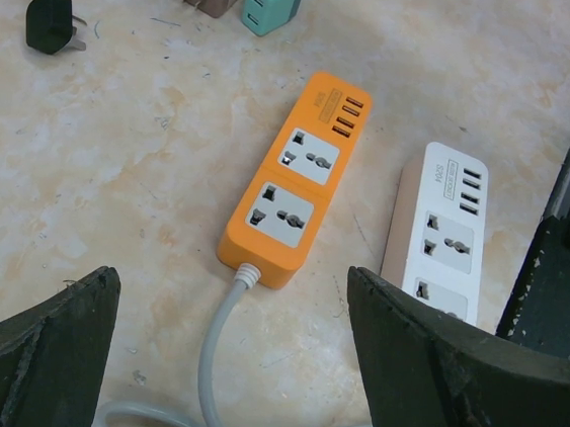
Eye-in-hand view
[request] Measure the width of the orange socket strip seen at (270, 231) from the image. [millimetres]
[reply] 48 mm
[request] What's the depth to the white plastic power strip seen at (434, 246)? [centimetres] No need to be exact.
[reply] 27 cm
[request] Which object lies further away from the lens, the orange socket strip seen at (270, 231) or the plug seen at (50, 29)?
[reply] the plug
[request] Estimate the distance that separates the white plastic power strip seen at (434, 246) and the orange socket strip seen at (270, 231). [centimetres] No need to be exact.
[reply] 11 cm
